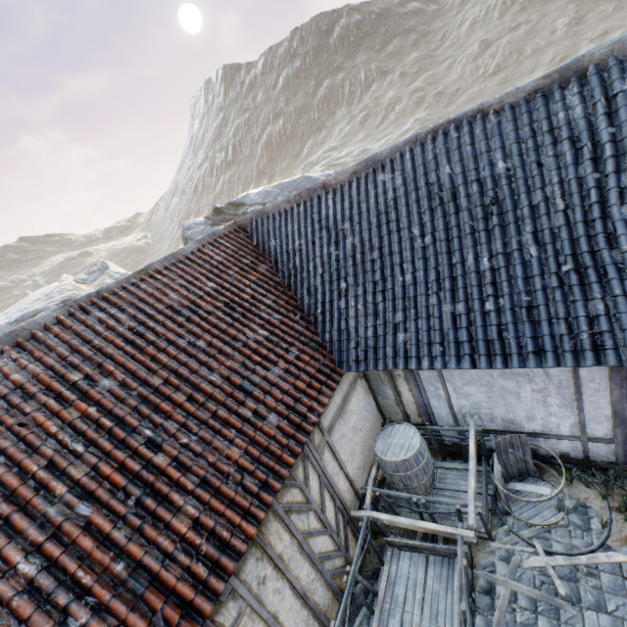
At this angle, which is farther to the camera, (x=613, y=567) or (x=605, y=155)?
(x=613, y=567)

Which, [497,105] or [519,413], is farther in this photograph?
[519,413]

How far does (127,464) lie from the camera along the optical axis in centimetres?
375

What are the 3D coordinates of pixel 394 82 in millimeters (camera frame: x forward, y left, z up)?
(67000, -17273, 49308)

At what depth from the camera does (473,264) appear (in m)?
4.65

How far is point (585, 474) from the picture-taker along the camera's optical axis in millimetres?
5320

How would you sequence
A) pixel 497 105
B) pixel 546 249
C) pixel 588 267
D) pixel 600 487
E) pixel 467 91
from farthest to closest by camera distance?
pixel 467 91 > pixel 600 487 > pixel 497 105 > pixel 546 249 > pixel 588 267

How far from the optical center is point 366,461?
627 centimetres

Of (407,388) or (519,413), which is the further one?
(407,388)

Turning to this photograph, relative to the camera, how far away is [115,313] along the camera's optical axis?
203 inches

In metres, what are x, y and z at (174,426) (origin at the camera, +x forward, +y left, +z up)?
(4.25, 1.88, -1.53)

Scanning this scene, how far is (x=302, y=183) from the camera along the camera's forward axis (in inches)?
905

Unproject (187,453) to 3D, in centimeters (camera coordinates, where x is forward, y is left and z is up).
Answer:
(407, 163, -181)

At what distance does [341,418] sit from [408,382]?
1648 mm

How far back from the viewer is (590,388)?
4809mm

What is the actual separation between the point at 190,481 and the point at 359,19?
356ft

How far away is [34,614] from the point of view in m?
2.77

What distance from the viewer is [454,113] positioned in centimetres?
4609

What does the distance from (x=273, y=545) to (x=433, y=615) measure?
2.70 metres

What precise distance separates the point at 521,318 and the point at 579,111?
2812 millimetres

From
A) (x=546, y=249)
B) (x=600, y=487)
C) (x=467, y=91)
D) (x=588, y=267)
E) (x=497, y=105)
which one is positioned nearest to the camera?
(x=588, y=267)

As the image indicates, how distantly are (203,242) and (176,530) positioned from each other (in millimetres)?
5568

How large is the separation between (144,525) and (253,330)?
3.20m
